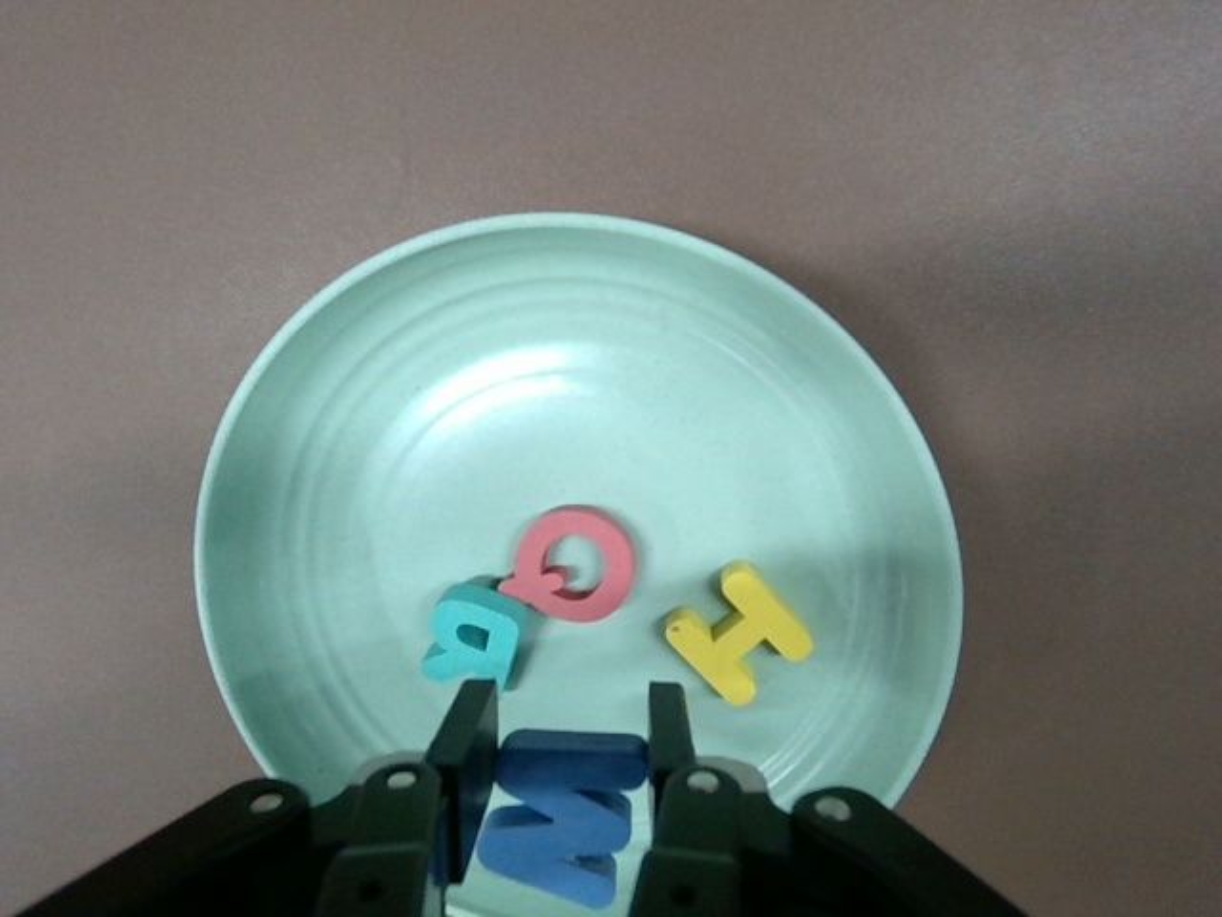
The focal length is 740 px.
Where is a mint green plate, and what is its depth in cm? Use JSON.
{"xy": [503, 371], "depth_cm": 20.1}
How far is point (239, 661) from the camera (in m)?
0.207
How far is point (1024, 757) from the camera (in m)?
0.212
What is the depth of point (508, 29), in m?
0.186
